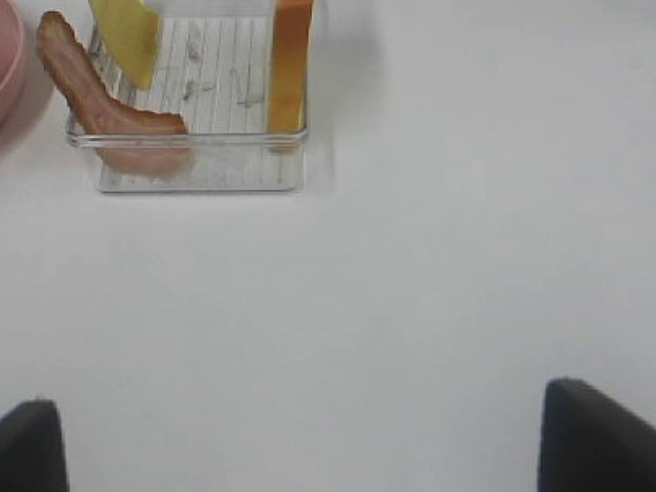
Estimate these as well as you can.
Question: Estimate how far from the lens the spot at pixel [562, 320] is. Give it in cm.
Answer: 41.8

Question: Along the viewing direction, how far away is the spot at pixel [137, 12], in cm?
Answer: 53.8

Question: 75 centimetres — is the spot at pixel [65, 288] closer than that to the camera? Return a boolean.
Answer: true

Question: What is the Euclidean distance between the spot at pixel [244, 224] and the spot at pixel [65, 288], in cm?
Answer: 10.3

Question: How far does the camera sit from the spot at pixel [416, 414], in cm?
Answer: 38.2

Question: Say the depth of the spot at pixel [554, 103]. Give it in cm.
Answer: 52.5

